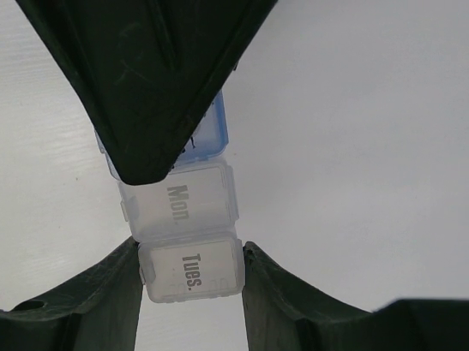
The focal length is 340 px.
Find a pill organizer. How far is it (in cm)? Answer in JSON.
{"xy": [201, 267], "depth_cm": 12.7}
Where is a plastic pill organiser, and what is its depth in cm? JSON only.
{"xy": [183, 216], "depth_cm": 12.2}
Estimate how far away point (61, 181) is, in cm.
29.8
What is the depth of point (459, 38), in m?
0.319
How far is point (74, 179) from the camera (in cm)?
30.0
